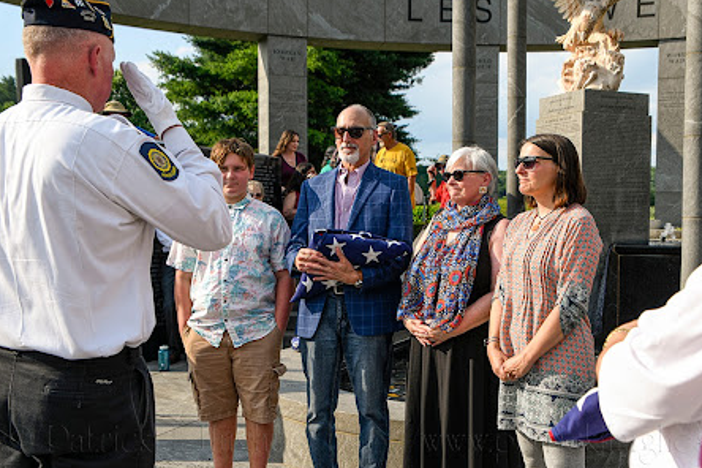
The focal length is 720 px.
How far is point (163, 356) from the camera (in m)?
7.398
